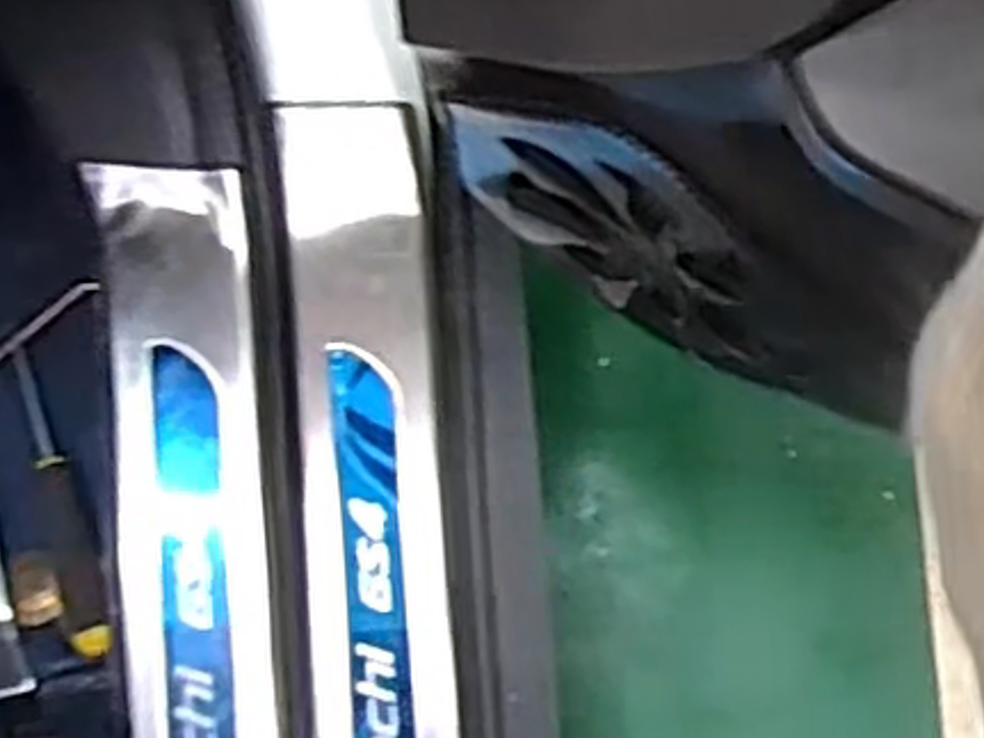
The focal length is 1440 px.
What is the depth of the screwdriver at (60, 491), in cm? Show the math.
Edge pixels: (30, 347), (41, 626)
True size parallel to the image plane ≈ 14.8 cm
Apparent size = √((41 - 30)² + (626 - 347)²) = 279 px
Depth = focal length · true size / apparent size = 1440 · 14.8 / 279 = 76.4 cm
